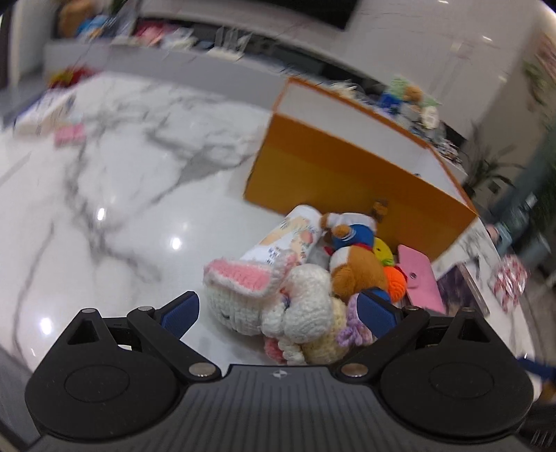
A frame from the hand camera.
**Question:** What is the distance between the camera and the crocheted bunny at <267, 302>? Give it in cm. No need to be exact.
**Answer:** 16 cm

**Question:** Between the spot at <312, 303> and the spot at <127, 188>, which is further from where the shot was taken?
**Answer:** the spot at <127, 188>

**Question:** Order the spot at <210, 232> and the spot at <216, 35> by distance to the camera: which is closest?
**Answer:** the spot at <210, 232>

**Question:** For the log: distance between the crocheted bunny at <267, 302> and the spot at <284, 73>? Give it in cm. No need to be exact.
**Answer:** 150 cm

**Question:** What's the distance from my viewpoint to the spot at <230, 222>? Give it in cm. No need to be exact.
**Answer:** 28 cm

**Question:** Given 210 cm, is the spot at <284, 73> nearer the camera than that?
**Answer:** yes

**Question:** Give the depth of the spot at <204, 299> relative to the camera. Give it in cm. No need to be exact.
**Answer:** 21 cm

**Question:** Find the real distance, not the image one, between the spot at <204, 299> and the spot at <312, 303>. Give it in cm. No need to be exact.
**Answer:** 11 cm

